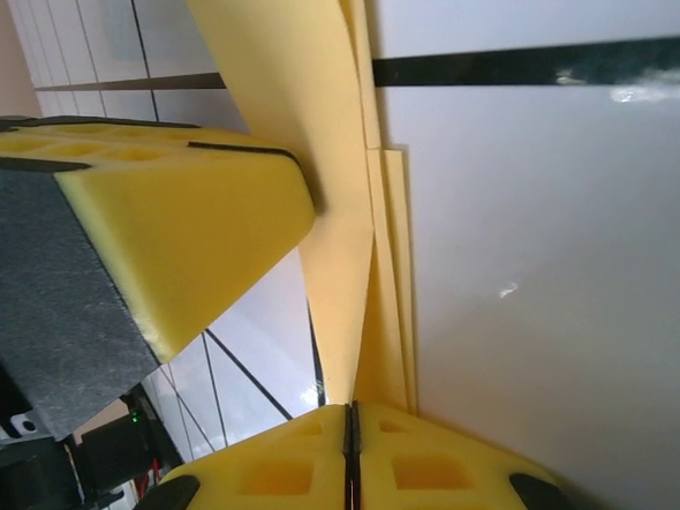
Prompt: What is the distance between the camera and the spot at pixel (x=111, y=172)?
Response: 6.7 cm

Prompt: Pick the farther one: the spot at pixel (x=548, y=472) or the spot at pixel (x=65, y=96).
Response: the spot at pixel (x=65, y=96)

Prompt: What's the z-distance of the paper located at (x=338, y=290) from the camera?
Response: 9.3 cm

Prompt: Looking at this photo, what's the depth of the spot at pixel (x=338, y=103)?
Response: 7.7 cm

Prompt: camera to the spot at pixel (x=277, y=35) distance pls
Response: 8.3 cm

Prompt: Estimate the real-world distance between the spot at pixel (x=65, y=96) and the paper located at (x=338, y=290).
Response: 36.5 cm

